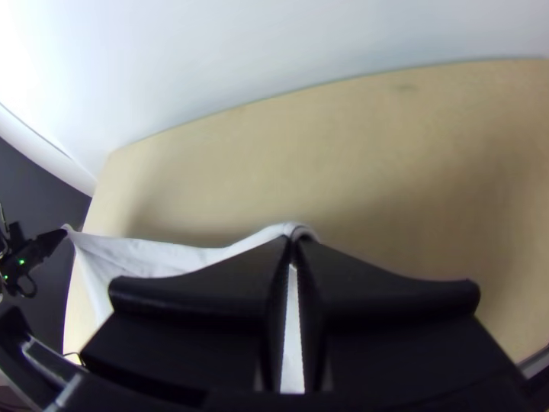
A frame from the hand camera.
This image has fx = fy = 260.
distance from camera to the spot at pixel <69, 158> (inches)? ~35.3 inches
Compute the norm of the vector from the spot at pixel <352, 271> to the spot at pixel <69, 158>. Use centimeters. ~128.0 centimeters
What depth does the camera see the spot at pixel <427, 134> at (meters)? ~0.273 meters
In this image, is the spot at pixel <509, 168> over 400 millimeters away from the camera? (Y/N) N
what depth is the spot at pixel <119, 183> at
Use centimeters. ~63.3 centimeters
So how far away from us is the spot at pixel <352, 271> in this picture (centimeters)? ~6.2 centimeters
